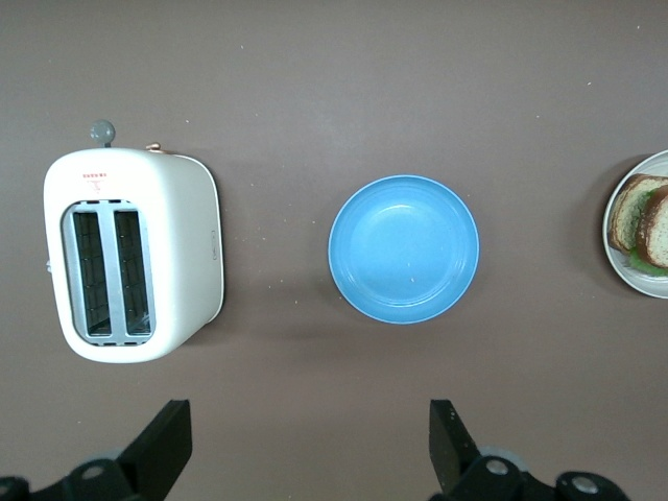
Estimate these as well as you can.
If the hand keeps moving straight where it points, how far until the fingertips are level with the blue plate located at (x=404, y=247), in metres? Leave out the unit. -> 0.391
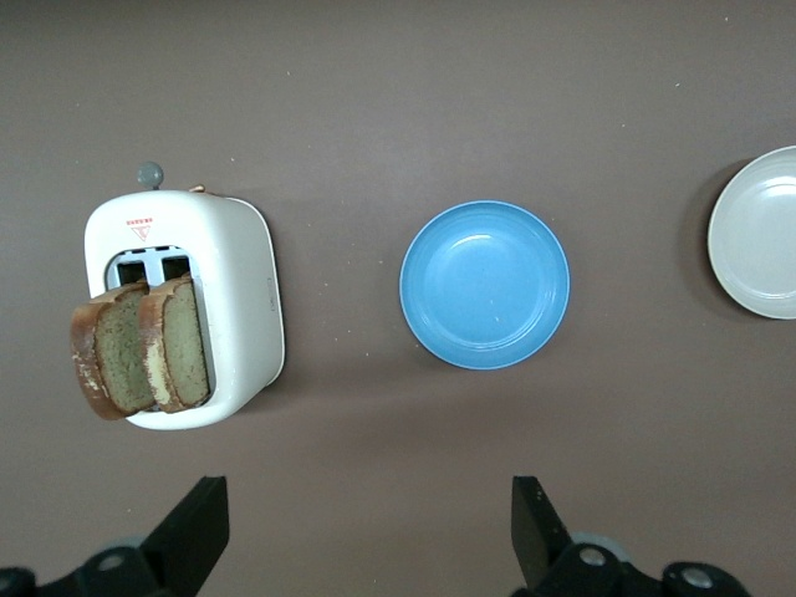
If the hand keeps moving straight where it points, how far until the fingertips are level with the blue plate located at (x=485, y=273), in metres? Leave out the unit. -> 0.421
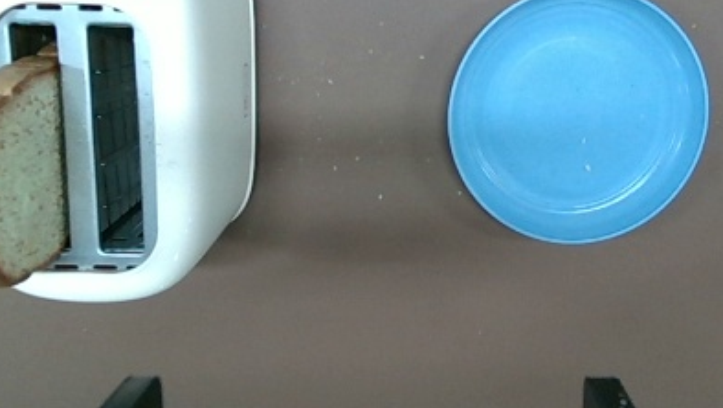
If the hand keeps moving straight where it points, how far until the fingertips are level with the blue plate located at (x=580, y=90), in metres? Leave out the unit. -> 0.392
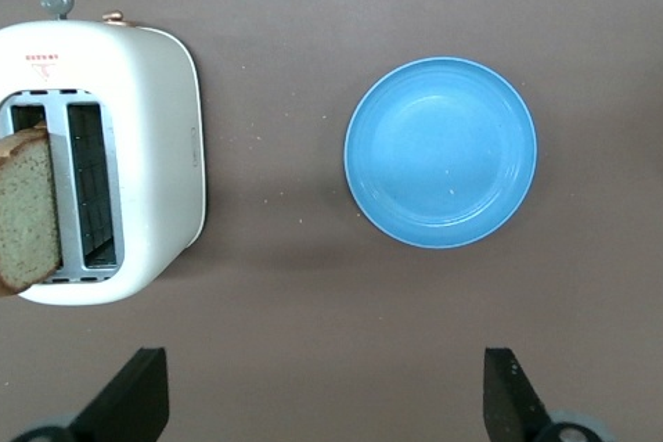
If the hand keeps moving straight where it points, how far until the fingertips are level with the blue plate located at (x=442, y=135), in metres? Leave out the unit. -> 0.406
